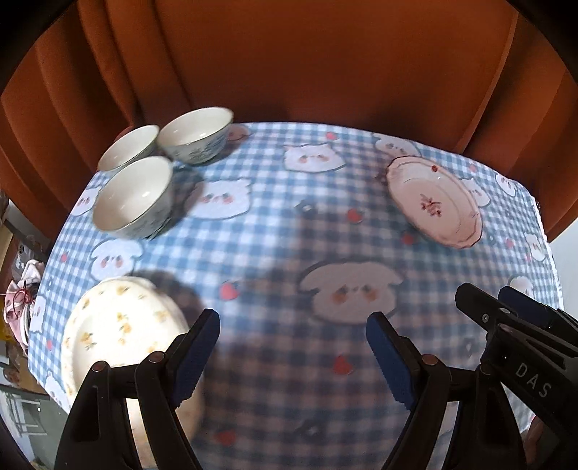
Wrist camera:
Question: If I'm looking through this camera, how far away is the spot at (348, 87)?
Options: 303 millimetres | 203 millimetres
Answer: 303 millimetres

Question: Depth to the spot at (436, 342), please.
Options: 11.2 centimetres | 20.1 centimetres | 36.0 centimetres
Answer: 20.1 centimetres

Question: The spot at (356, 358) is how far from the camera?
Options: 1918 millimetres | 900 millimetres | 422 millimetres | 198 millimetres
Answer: 198 millimetres

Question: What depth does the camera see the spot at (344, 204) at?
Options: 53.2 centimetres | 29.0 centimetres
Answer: 29.0 centimetres

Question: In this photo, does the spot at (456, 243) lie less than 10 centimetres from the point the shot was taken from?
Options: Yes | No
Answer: No

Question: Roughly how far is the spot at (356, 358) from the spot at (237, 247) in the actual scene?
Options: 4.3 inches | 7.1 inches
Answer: 7.1 inches

